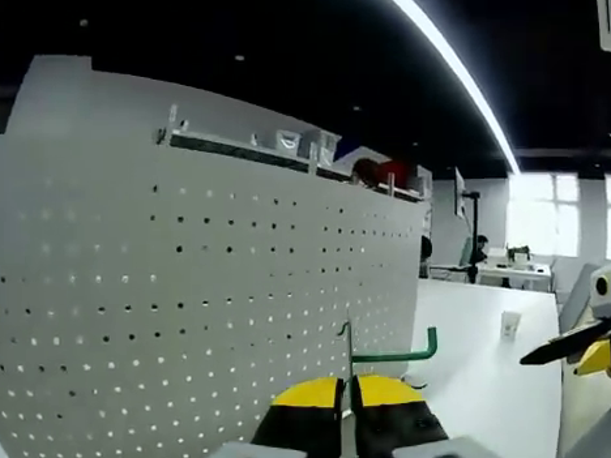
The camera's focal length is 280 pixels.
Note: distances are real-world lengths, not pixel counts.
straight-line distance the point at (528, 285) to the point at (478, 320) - 2.786 m.
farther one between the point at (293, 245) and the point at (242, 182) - The point at (293, 245).
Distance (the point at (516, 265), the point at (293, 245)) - 3.937 m.
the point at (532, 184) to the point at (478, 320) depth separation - 3.309 m.
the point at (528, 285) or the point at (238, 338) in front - The point at (238, 338).
